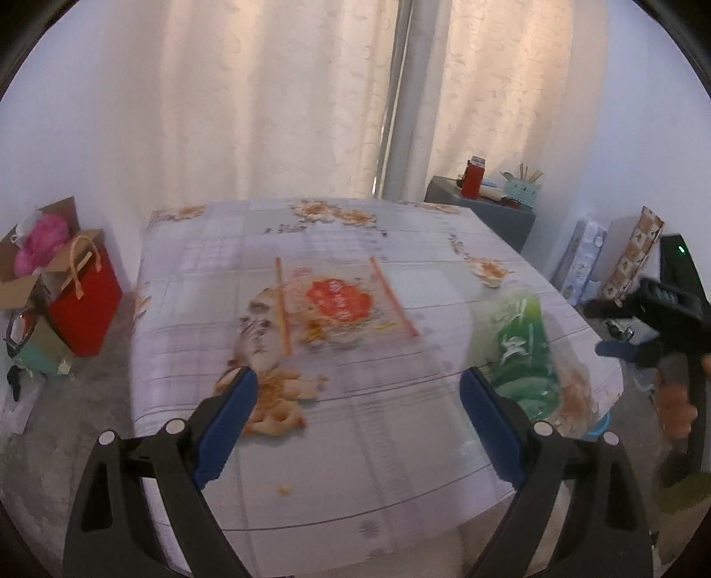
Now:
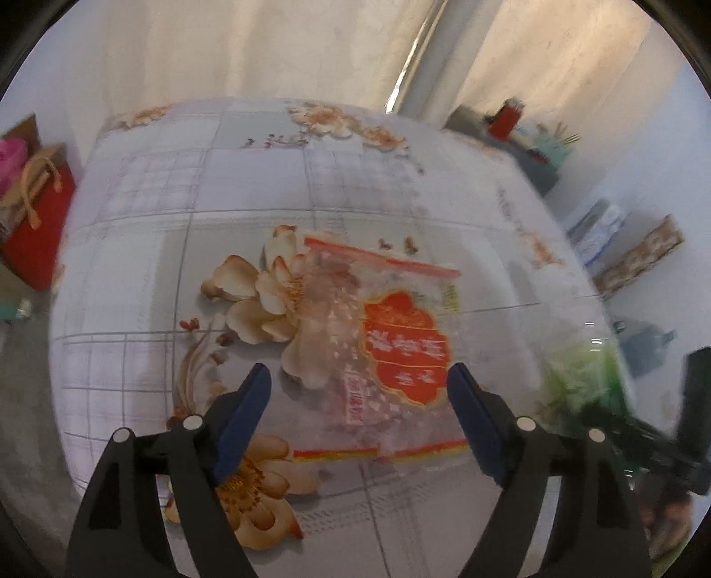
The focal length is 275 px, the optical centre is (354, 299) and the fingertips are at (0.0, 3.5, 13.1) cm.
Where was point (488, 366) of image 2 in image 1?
[433, 336]
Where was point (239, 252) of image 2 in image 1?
[270, 286]
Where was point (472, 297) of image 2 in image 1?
[420, 301]
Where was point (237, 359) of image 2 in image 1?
[272, 332]
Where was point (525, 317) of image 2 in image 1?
[468, 309]
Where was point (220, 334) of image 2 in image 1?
[261, 322]
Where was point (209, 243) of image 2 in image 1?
[252, 283]
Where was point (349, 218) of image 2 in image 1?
[335, 267]
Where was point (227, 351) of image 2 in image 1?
[265, 329]
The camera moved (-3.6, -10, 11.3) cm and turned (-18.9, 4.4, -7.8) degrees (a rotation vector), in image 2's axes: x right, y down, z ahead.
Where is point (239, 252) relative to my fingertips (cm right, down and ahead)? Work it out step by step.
Same point in image 1: (270, 286)
Lens distortion: small
With the camera's turn undone = (270, 286) rotated by (18.9, -4.4, 7.8) degrees = (248, 174)
Shift in y = 174 - 252 = -78 px
Pixels from centre = 174 - 299 = -125 px
Depth = (focal length · move down - pixels from centre · move ahead) / shift = (275 · (-10) - (-125) · 11.3) / (-78) = (-2750 - (-1412.5)) / (-78) = -1337.5 / (-78) = 17.1 cm
Right of the camera ≈ -7.8 cm
Down from the camera ≈ -3.2 cm
From the fingertips = (right, down, depth) - fingertips = (-7.8, -3.2, 17.1) - (0.0, 3.5, 13.1) = (-7.8, -6.7, 4.0) cm
Would the fingertips close on that exact spot? no
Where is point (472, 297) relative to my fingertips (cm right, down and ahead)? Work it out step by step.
Same point in image 1: (420, 301)
Lens distortion: small
With the camera's turn undone = (420, 301) rotated by (18.9, -4.4, 7.8) degrees = (406, 216)
Shift in y = 216 - 297 = -81 px
Pixels from centre = 216 - 299 = -83 px
Depth = (focal length · move down - pixels from centre · move ahead) / shift = (275 · (-10) - (-83) · 11.3) / (-81) = (-2750 - (-937.9)) / (-81) = -1812.1 / (-81) = 22.4 cm
Right of the camera ≈ 10.2 cm
Down from the camera ≈ -0.2 cm
From the fingertips = (right, down, depth) - fingertips = (10.2, -0.2, 22.4) - (0.0, 3.5, 13.1) = (10.2, -3.7, 9.3) cm
Would the fingertips close on that exact spot? no
